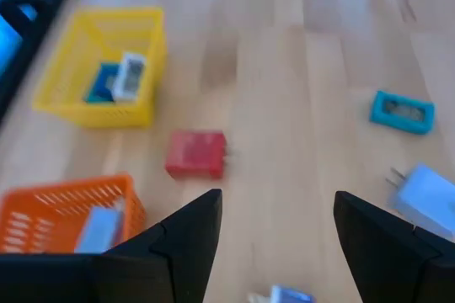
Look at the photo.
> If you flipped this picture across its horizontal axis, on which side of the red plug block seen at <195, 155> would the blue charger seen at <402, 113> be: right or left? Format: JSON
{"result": "right"}
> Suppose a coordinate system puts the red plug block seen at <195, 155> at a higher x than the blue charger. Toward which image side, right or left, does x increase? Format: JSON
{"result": "left"}
